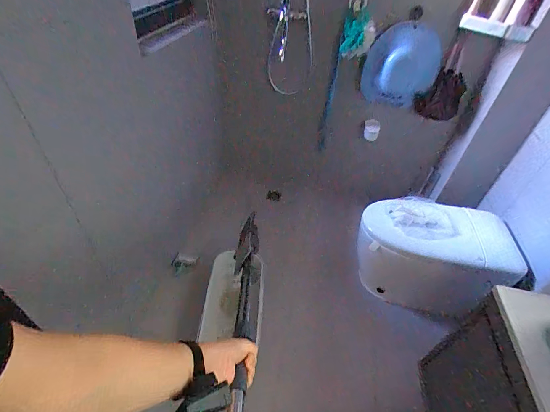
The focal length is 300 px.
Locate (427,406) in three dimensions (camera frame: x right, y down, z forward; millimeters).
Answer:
(406, 535, 803)

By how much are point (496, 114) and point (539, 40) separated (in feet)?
1.042

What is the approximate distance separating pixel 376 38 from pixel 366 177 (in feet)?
2.685

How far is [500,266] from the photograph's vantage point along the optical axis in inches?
49.04

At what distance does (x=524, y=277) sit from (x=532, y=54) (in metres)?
0.905

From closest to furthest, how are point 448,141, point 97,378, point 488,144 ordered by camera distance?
point 97,378 → point 488,144 → point 448,141

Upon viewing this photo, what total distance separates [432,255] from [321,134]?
2.872 ft

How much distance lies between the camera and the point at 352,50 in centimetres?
136.4

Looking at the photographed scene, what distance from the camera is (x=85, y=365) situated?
0.303 metres

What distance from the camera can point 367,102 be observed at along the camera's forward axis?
1590mm

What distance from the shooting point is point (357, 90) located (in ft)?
5.035

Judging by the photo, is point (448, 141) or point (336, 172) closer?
point (448, 141)

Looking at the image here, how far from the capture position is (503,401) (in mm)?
688

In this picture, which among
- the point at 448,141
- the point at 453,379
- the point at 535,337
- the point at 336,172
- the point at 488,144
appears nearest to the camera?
the point at 535,337

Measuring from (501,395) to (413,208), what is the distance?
835 mm

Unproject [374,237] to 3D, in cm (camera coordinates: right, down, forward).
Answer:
(47.6, 14.9, 143.3)

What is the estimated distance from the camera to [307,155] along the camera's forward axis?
6.154 feet

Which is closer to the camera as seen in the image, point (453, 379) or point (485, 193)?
point (453, 379)

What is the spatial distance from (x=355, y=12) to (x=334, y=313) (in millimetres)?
1423

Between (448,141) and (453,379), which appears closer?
(453,379)

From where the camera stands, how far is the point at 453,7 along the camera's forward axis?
1254 millimetres

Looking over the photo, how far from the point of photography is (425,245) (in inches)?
51.97

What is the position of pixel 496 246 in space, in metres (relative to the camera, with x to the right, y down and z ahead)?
(0.963, 0.174, 1.306)
